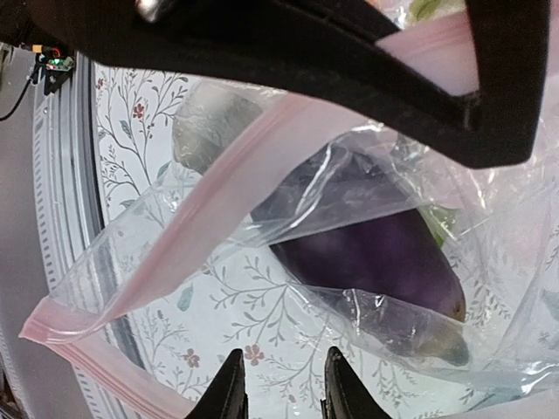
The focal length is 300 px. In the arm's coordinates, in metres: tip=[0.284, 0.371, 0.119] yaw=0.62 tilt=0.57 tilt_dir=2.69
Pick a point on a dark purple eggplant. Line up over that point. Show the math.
Dark purple eggplant: pixel (400, 244)
Where the gripper would land: (327, 298)
Error right in the image ≈ 0.044 m
Error up in the image ≈ 0.035 m
Image right, in the arm's axes = (cos(yaw), sin(yaw)) = (cos(0.62), sin(0.62)) = (0.814, 0.581)
Image up, in the arm's axes = (-sin(yaw), cos(yaw)) = (-0.581, 0.814)
Move = error right × image right + error up × image up = 0.044 × (0.814, 0.581) + 0.035 × (-0.581, 0.814) = (0.015, 0.054) m
Goal = tip + move = (0.284, 0.371) + (0.015, 0.054) = (0.299, 0.425) m
Distance to move = √(0.015² + 0.054²) = 0.056 m
Lined up already (within 0.02 m)? 0.056 ≥ 0.02, so no
